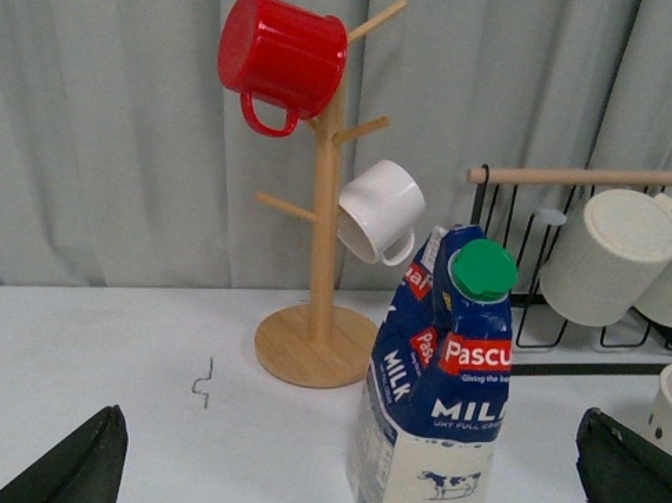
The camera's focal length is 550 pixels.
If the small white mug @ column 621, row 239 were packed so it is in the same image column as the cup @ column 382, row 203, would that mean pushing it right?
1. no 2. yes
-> 1.
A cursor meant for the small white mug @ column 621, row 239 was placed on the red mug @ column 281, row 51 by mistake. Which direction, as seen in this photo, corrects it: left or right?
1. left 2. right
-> 2.
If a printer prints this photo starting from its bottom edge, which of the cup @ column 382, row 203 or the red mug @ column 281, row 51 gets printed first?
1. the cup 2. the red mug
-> 1.
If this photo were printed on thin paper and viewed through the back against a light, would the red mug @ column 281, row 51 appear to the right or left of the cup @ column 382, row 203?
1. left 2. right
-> 2.
